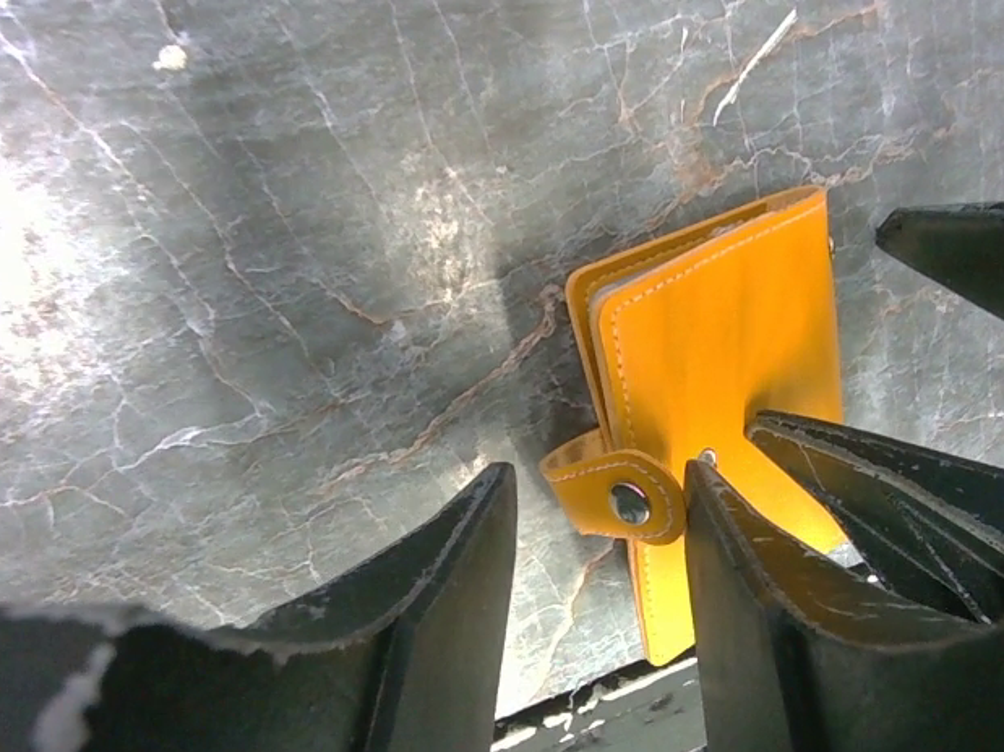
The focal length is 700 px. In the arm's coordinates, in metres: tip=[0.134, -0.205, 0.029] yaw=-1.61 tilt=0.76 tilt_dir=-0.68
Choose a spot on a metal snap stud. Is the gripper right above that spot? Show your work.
Metal snap stud: at (631, 506)
Where the gripper would land: (597, 478)
Error right in the picture ~ 0.002 m
Error up in the picture ~ -0.004 m
Picture right, in the arm's axes = (cos(yaw), sin(yaw)) = (cos(-1.61), sin(-1.61)) = (-0.039, -0.999)
Picture up, in the arm's axes = (-sin(yaw), cos(yaw)) = (0.999, -0.039)
Move = error right * picture right + error up * picture up = 0.002 * (-0.039, -0.999) + (-0.004) * (0.999, -0.039) = (-0.004, -0.002) m
Goal = tip + move = (0.134, -0.205) + (-0.004, -0.002) = (0.130, -0.207) m
Length of the move = sqrt((-0.004)**2 + (-0.002)**2) = 0.004 m
Lined up (within 0.02 m)? 0.004 < 0.02, so yes
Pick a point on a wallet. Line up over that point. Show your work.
Wallet: at (703, 308)
Where the gripper would land: (597, 478)
Error right in the picture ~ 0.026 m
Error up in the picture ~ 0.034 m
Picture right, in the arm's axes = (cos(yaw), sin(yaw)) = (cos(-1.61), sin(-1.61)) = (-0.039, -0.999)
Picture up, in the arm's axes = (-sin(yaw), cos(yaw)) = (0.999, -0.039)
Move = error right * picture right + error up * picture up = 0.026 * (-0.039, -0.999) + 0.034 * (0.999, -0.039) = (0.033, -0.027) m
Goal = tip + move = (0.134, -0.205) + (0.033, -0.027) = (0.167, -0.232) m
Length of the move = sqrt(0.033**2 + (-0.027)**2) = 0.043 m
Lined up already (within 0.02 m)? 0.043 >= 0.02, so no
